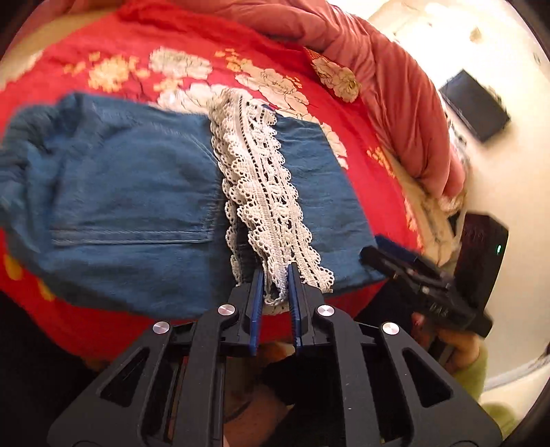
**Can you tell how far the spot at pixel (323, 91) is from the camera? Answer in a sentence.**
Seen from the camera, the spot at pixel (323, 91) lies at a depth of 48.6 centimeters.

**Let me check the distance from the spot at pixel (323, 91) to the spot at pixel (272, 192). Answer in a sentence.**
The real-world distance between the spot at pixel (323, 91) and the spot at pixel (272, 192) is approximately 48.0 centimeters.

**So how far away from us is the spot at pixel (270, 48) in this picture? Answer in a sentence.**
From the look of it, the spot at pixel (270, 48) is 42.0 centimeters from the camera.

